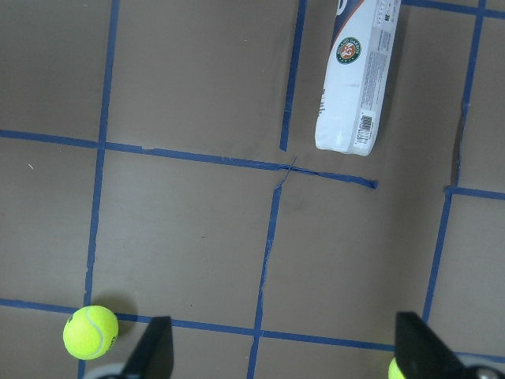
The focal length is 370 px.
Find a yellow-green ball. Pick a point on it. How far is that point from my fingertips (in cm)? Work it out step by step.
Where the fingertips would meet: pixel (281, 322), depth ≈ 16.0 cm
Yellow-green ball: pixel (90, 332), depth ≈ 46.2 cm
Forward = object depth − fingertip depth = 46.2 − 16.0 = 30.2 cm
Right of the fingertips ≈ -21.8 cm
Down from the fingertips ≈ 12.1 cm
Total distance = √(forward² + right² + down²) = √(30.2² + (-21.8)² + 12.1²) = 39.2 cm
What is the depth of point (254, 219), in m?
0.51
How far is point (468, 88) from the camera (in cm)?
49.1
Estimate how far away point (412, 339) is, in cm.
12.9
